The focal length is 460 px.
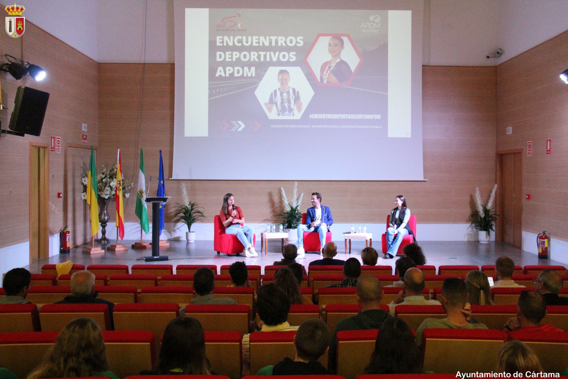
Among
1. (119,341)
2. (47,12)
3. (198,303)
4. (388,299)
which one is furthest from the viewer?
(47,12)

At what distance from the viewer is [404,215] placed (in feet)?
27.6

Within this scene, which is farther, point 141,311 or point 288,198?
point 288,198

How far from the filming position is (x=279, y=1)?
10.1 meters

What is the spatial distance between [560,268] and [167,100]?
8.41 meters

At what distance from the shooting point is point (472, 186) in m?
10.6

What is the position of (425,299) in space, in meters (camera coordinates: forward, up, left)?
(3.54, -0.84, -1.09)

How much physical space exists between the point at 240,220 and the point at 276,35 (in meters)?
4.27

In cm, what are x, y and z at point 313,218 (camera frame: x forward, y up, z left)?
(886, -56, -57)

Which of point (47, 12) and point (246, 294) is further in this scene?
point (47, 12)

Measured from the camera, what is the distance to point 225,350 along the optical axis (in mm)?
2109

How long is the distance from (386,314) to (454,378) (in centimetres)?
81

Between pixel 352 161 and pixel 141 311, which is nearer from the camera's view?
pixel 141 311

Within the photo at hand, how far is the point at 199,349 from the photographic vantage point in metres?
1.81

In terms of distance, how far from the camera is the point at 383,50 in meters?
10.1

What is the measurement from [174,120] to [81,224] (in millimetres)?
2982

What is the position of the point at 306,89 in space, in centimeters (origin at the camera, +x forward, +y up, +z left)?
(1016, 220, -50)

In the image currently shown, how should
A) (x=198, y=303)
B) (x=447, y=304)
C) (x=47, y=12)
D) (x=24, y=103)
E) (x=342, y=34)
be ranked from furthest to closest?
(x=342, y=34) → (x=47, y=12) → (x=24, y=103) → (x=198, y=303) → (x=447, y=304)

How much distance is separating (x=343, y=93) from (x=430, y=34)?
2466 millimetres

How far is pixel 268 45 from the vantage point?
10109mm

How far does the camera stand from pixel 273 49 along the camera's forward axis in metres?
10.1

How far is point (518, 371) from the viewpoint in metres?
1.64

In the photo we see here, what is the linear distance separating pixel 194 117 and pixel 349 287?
750 centimetres
